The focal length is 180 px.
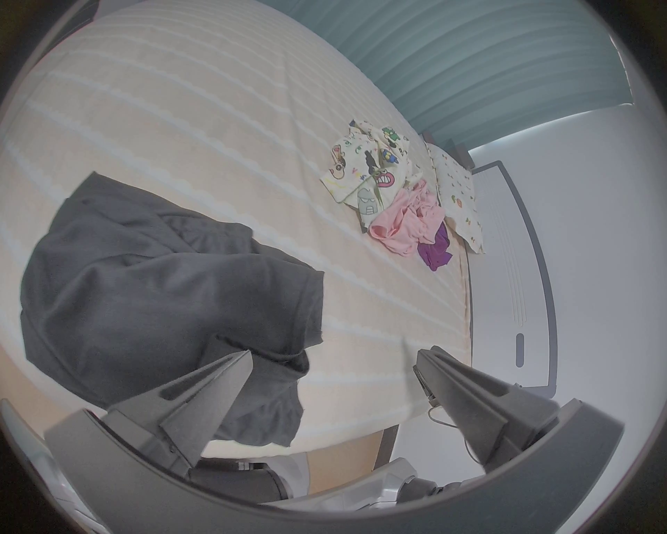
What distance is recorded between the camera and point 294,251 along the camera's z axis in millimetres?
229

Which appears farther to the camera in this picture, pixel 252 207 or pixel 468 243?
pixel 468 243

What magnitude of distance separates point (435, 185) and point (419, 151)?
0.682 ft

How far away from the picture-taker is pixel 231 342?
137 mm

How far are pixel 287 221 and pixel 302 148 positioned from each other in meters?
0.147

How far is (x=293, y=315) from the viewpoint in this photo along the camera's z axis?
181mm

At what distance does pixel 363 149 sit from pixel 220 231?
281mm

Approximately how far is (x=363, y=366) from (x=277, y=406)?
15.6 cm

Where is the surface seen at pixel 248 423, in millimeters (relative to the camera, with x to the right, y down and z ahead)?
(-84, 156, 135)

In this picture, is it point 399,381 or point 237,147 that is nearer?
point 237,147

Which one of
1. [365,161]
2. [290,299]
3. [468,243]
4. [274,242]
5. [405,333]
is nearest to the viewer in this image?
[290,299]

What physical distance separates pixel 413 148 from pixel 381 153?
61.0 centimetres

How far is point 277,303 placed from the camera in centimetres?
17.2

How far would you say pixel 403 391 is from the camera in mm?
330

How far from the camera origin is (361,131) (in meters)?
0.369

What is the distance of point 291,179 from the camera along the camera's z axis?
0.801ft

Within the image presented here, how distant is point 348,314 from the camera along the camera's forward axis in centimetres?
27.1

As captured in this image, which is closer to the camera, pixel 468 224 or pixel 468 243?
pixel 468 224

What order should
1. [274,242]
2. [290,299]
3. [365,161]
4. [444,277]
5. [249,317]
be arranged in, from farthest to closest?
[444,277] > [365,161] > [274,242] > [290,299] > [249,317]

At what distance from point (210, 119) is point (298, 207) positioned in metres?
0.180

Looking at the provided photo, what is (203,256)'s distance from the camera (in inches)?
5.09

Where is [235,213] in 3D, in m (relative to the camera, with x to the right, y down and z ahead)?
(-0.110, -0.060, 0.186)

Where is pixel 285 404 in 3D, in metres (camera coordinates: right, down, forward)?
(-0.054, 0.156, 0.172)
